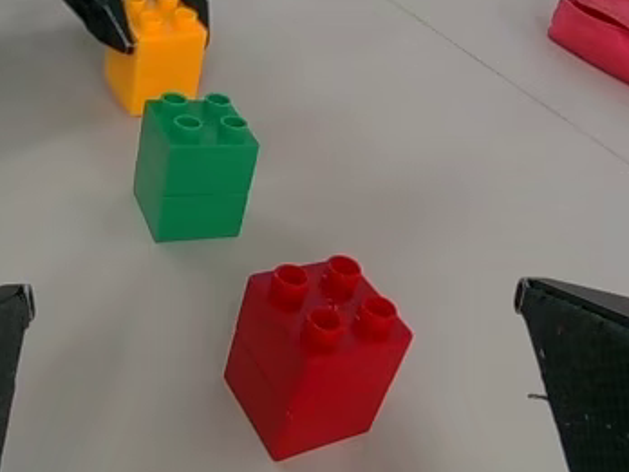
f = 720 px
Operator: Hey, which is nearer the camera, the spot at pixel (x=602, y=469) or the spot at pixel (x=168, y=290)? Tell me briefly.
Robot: The spot at pixel (x=602, y=469) is in front.
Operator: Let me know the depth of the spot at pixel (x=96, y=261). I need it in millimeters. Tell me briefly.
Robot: Somewhere near 224 millimeters.
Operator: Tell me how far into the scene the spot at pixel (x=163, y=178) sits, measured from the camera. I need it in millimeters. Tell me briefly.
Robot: I'd estimate 228 millimeters.
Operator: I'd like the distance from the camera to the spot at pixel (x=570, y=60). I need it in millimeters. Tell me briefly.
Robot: Roughly 517 millimeters from the viewpoint.
